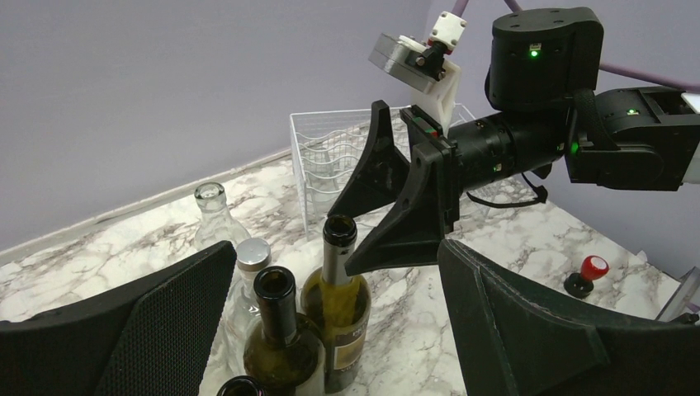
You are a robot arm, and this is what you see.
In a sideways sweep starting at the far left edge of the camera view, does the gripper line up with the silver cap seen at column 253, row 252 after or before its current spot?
before
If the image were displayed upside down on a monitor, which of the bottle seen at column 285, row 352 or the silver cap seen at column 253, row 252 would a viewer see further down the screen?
the silver cap
